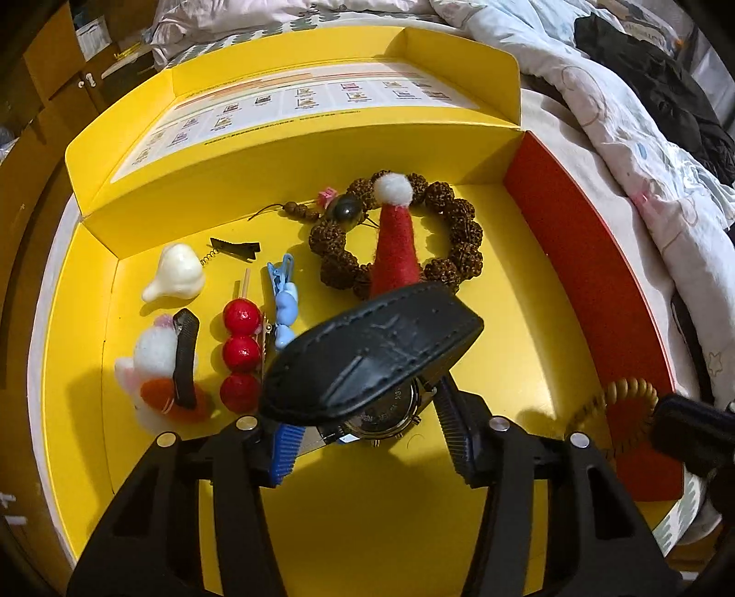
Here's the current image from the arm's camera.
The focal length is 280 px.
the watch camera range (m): 0.051
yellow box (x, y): 414,505
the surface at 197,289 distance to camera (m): 0.136
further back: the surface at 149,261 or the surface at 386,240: surface at 149,261
